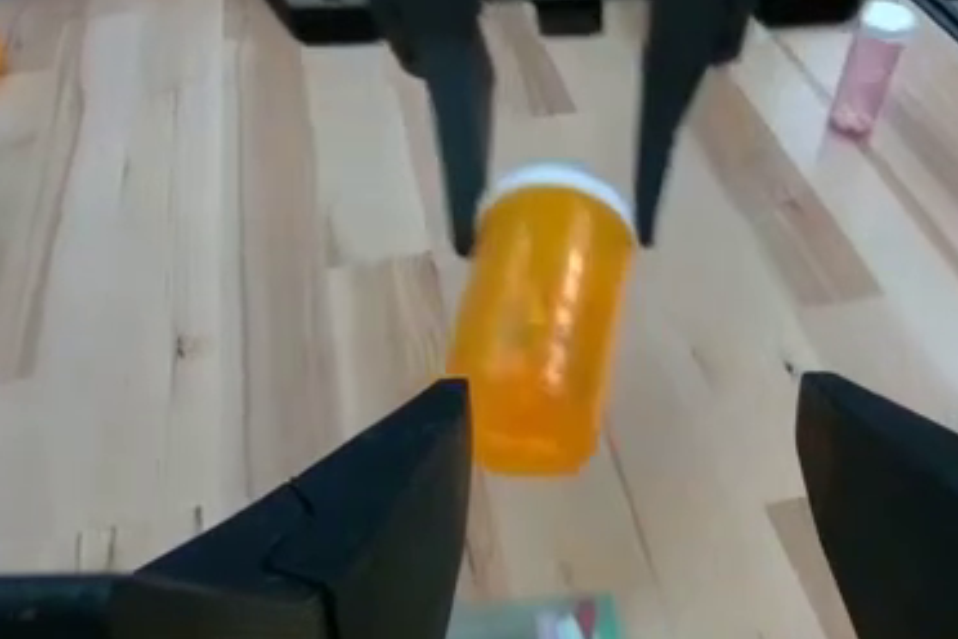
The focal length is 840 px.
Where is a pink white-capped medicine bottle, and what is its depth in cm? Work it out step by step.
Pixel: (889, 24)
Edges: (850, 134), (893, 2)
Span in pixels = sqrt((893 - 850)^2 + (134 - 2)^2) = 139 px
True span ≈ 6.5 cm
Distance = focal length * true span / span in pixels = 840 * 6.5 / 139 = 39.3 cm
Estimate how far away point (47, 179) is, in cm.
38.6
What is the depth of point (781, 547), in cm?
26.9
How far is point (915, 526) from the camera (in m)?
0.077
